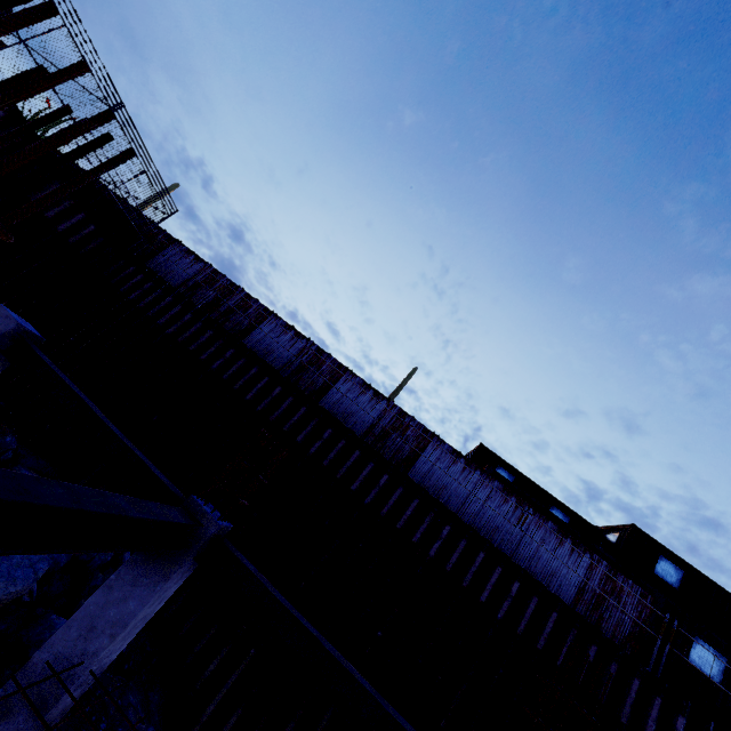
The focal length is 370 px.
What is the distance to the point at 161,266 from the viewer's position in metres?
15.8

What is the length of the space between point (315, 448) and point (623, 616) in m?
10.3

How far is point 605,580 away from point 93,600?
13.1m

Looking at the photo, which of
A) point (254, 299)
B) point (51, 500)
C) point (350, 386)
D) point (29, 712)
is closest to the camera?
point (51, 500)

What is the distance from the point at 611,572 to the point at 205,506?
1237 cm

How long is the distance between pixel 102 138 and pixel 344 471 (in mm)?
9192

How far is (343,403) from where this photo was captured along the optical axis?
13312 millimetres

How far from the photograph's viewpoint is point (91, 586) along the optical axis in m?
7.93

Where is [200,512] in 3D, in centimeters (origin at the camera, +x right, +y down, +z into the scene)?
(-226, 201, 501)

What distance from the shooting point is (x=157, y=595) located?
4.62 meters

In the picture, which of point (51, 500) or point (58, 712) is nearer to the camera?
point (51, 500)

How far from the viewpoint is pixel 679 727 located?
25.6 feet

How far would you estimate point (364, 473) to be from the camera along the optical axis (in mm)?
9859

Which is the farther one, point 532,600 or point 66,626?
point 532,600

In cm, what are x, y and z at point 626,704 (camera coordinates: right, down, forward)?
(566, 735, 793)

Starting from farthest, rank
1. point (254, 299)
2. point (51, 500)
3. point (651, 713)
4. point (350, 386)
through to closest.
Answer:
1. point (254, 299)
2. point (350, 386)
3. point (651, 713)
4. point (51, 500)

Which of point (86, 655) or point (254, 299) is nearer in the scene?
point (86, 655)

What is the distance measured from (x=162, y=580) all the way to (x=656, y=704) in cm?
1057

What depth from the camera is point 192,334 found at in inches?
456

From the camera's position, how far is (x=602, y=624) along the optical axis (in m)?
10.7

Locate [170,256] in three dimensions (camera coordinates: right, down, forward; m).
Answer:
(-8.52, -4.78, 16.00)

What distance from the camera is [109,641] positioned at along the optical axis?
4348mm

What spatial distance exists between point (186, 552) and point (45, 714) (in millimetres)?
1999
